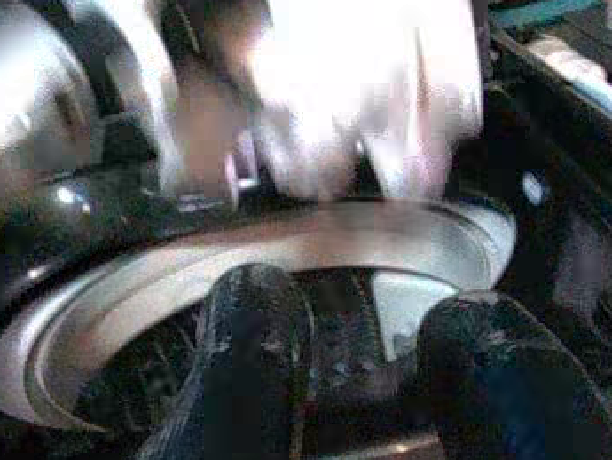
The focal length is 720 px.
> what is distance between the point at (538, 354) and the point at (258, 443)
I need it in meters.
0.033
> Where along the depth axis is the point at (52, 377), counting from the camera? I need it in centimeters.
59.5
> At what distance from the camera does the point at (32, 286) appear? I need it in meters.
0.592
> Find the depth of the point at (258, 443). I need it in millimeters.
68
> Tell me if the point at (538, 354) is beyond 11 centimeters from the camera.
no
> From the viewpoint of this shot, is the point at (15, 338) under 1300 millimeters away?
yes
